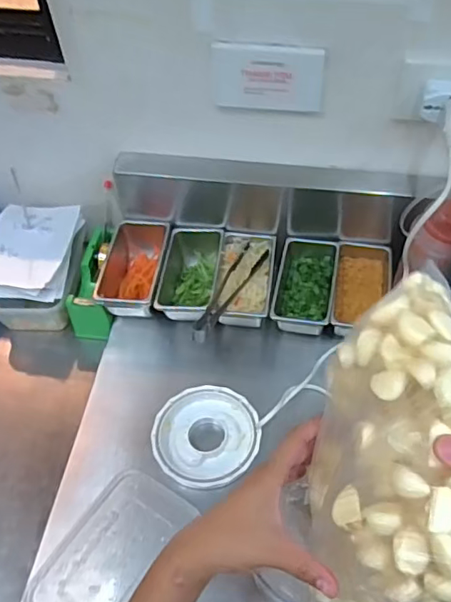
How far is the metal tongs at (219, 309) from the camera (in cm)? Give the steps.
Endpoints: (266, 249), (201, 341)
Physical size ≈ 14.2 cm
Size in the image = √((266 - 201)² + (341 - 249)²) = 113 px
Focal length ≈ 540 px
Depth = focal length × physical size / size in the image = 540 × 14.2 / 113 = 67.9 cm
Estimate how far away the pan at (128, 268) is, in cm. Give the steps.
Endpoints: (141, 221), (119, 316)
Physical size ≈ 13.5 cm
Size in the image = √((141 - 119)² + (316 - 221)²) = 98 px
Depth = focal length × physical size / size in the image = 540 × 13.5 / 98 = 74.4 cm
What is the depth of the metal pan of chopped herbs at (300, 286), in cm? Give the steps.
Endpoints: (310, 240), (296, 333)
Physical size ≈ 12.8 cm
Size in the image = √((310 - 296)² + (333 - 240)²) = 94 px
Depth = focal length × physical size / size in the image = 540 × 12.8 / 94 = 73.5 cm
